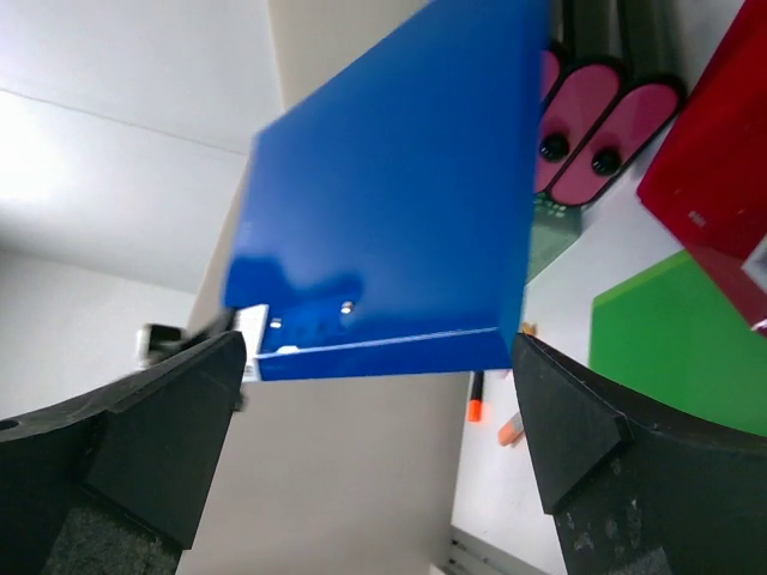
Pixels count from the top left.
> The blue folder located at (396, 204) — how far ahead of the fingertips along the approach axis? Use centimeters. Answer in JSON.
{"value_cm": 11.7}
